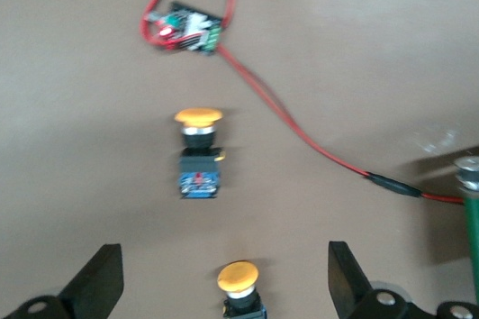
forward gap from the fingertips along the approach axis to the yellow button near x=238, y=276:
0.15 metres
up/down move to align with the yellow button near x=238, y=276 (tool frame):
0.10 metres down
